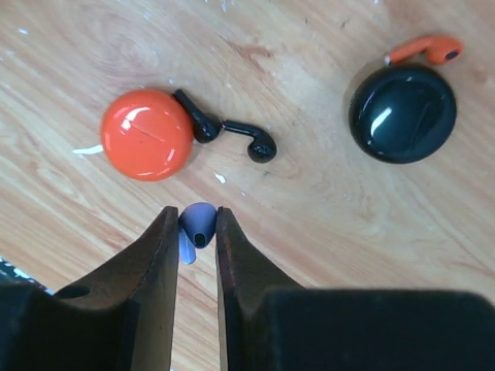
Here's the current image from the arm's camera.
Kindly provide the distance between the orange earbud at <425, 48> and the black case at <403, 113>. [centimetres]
3.3

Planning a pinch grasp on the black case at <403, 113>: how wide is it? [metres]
0.048

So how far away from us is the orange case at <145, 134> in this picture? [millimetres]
203

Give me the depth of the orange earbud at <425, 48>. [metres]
0.189

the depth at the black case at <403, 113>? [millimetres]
187

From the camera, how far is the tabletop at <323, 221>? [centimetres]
23.1

